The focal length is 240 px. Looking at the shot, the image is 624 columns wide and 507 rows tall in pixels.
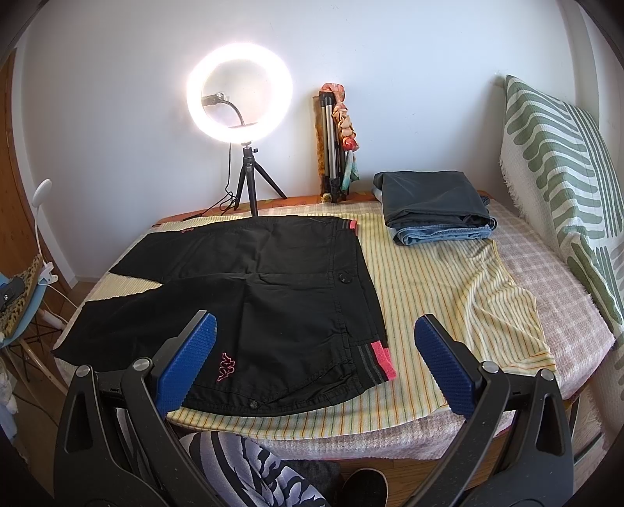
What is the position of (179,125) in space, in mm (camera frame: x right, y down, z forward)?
(-427, -386, 617)

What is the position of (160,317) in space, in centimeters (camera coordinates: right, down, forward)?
(-26.2, 12.2, 34.2)

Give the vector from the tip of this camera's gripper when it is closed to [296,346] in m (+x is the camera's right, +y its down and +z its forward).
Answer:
(-0.022, 0.091, 0.156)

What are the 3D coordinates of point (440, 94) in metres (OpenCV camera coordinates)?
(0.371, -0.440, 0.525)

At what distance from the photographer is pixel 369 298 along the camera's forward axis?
0.348 m

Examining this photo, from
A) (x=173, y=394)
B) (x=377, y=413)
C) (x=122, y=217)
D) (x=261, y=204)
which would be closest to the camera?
(x=173, y=394)

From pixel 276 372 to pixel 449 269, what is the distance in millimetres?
322

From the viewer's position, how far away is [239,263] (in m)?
0.456

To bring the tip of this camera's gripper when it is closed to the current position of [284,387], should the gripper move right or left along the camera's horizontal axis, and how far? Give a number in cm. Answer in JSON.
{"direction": "left", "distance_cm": 3.3}

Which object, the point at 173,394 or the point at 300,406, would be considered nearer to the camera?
the point at 173,394

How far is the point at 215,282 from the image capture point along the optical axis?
379mm

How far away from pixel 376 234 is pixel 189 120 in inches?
25.40

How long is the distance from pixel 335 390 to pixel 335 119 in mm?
576

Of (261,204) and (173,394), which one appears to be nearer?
(173,394)

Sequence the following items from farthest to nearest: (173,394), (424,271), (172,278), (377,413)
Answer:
1. (172,278)
2. (424,271)
3. (377,413)
4. (173,394)

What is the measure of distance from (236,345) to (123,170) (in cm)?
87.2

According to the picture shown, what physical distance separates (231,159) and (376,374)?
690 millimetres

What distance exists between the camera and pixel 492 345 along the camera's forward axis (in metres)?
0.233

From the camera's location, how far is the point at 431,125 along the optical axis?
58.5cm

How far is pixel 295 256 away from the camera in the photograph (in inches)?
17.85

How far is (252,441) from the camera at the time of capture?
191 mm

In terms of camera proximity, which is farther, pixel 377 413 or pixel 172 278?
pixel 172 278

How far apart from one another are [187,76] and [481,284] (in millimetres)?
897

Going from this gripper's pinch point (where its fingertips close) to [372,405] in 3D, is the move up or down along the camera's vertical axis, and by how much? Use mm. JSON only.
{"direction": "down", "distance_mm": 138}

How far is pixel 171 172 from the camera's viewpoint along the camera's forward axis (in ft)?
2.336

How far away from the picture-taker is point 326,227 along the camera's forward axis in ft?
1.716

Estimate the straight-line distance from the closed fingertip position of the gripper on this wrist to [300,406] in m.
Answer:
0.160
